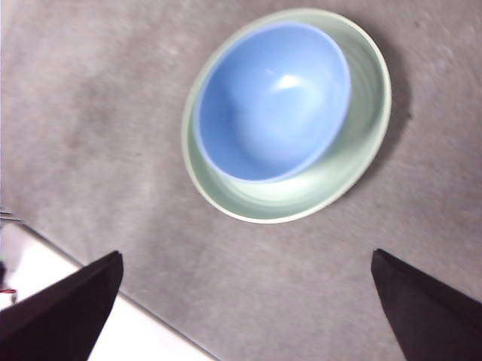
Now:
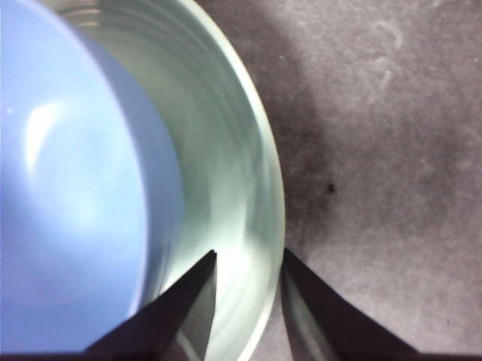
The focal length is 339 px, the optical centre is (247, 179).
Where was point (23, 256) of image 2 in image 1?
[237, 144]
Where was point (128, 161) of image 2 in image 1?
[304, 104]
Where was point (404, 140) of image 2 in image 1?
[448, 94]
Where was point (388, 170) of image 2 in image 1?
[439, 107]
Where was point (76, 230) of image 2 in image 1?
[267, 136]
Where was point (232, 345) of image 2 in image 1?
[345, 188]
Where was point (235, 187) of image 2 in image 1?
[358, 118]
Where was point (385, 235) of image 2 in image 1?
[434, 136]
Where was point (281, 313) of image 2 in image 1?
[373, 177]
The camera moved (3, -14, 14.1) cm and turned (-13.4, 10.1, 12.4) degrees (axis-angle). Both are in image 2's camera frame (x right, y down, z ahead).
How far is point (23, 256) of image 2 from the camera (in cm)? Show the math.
Match in image 1: (237, 144)
Lens distortion: small
With the camera's turn undone = (237, 144) rotated by (13.4, -10.1, -12.4) degrees = (157, 69)
Parallax in y = 69 - 256 = -187 px
Pixels from centre = 69 - 179 = -110 px
Depth = (focal length × move down - pixels from centre × move ahead) / parallax = (339 × (-14) - (-110) × 14.1) / (-187) = (-4746 - (-1551)) / (-187) = -3195 / (-187) = 17.1 cm
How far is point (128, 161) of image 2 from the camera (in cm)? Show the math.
Match in image 1: (304, 104)
Lens distortion: small
With the camera's turn undone = (304, 104) rotated by (13.4, -10.1, -12.4) degrees = (218, 11)
Parallax in y = 11 - 161 = -150 px
Pixels from centre = 11 - 179 = -168 px
Depth = (focal length × move down - pixels from centre × move ahead) / parallax = (339 × (-14) - (-168) × 14.1) / (-150) = (-4746 - (-2368.8)) / (-150) = -2377.2 / (-150) = 15.8 cm
